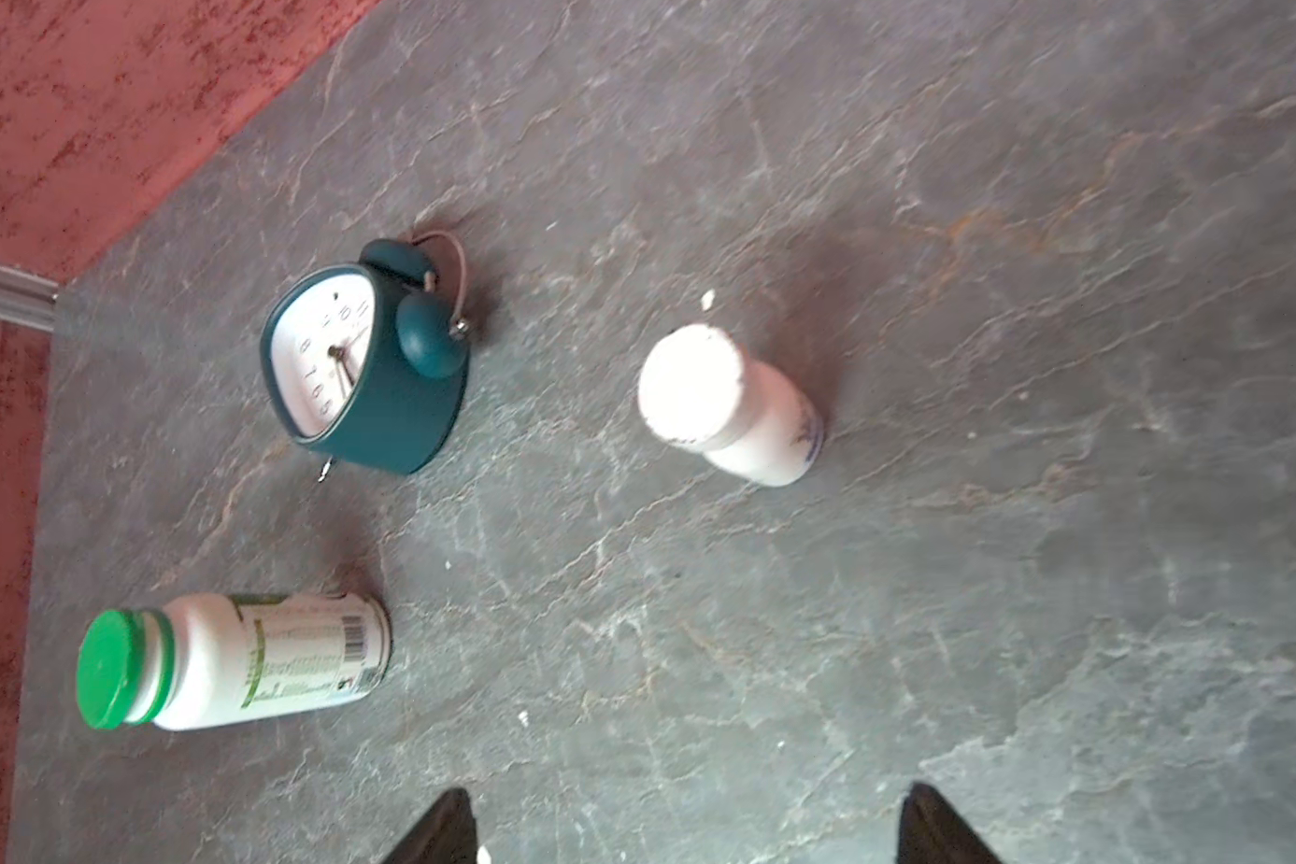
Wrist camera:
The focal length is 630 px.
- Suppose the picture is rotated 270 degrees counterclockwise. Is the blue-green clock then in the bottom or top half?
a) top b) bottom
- a)
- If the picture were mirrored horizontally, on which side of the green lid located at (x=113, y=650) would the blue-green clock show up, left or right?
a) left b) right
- a)
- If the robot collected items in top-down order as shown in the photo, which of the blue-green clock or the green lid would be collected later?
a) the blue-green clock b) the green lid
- b)
